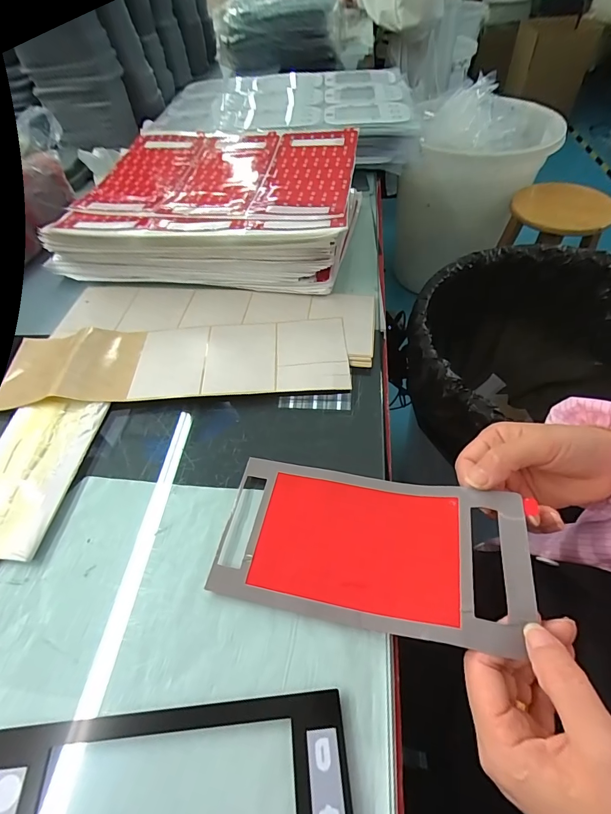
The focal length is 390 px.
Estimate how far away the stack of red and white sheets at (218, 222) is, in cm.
48.6
